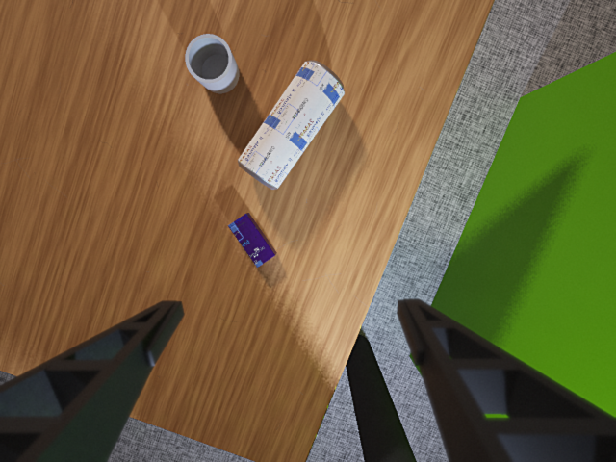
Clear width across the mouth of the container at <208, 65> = 4.2cm
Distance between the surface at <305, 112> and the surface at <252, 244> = 15.8cm
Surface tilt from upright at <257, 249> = 90°
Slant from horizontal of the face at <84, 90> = 0°
